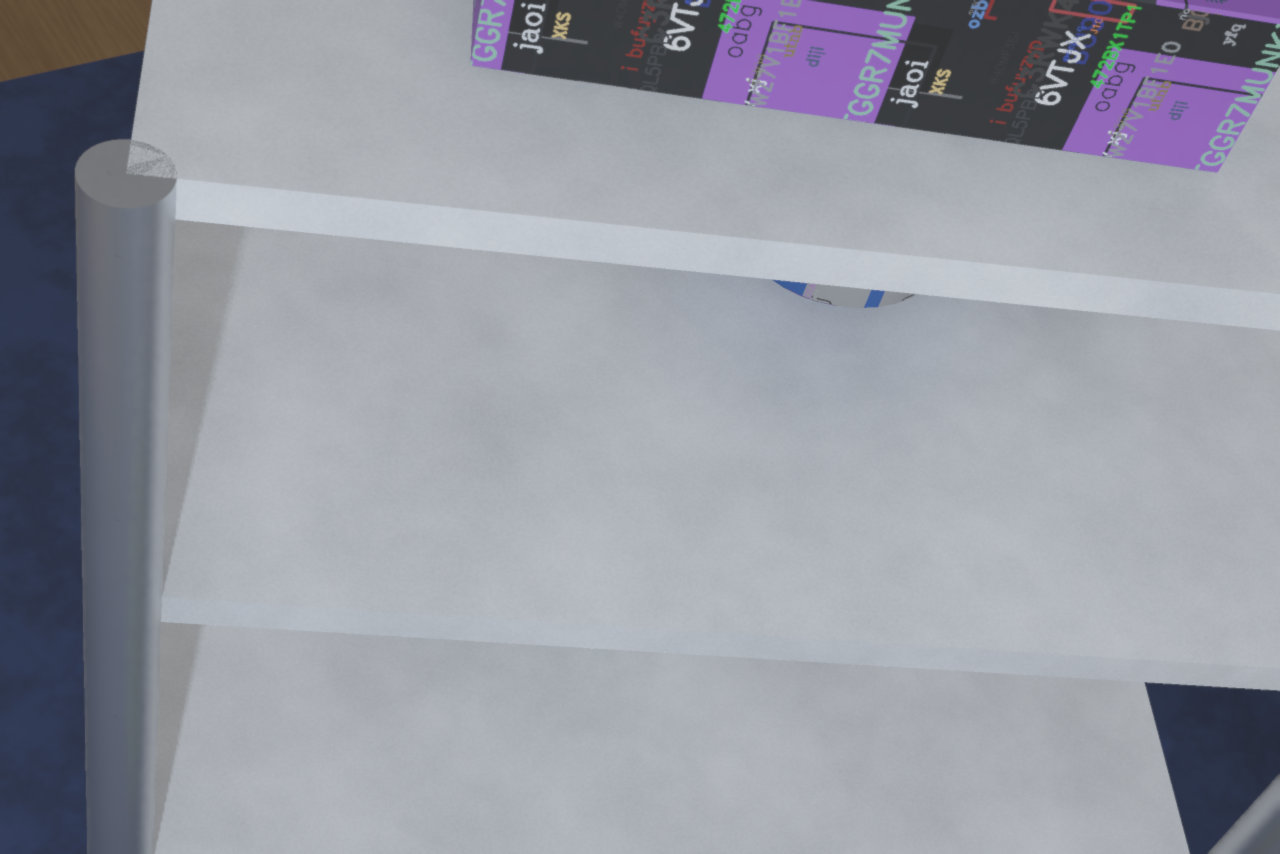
Compare the depth of the point at (961, 357) and the point at (826, 38); which is closer to the camera?
the point at (826, 38)
Compare the depth of the point at (225, 698) and the point at (79, 748); which is closer to the camera?
the point at (225, 698)
For this image, is the point at (1274, 643) less than 1000 millimeters away from the camera? Return a boolean.
true
The point at (449, 735) is less than 440 millimeters from camera, true? Return a boolean.
false
How far from the camera would you say the point at (1215, 531) is?
592 millimeters
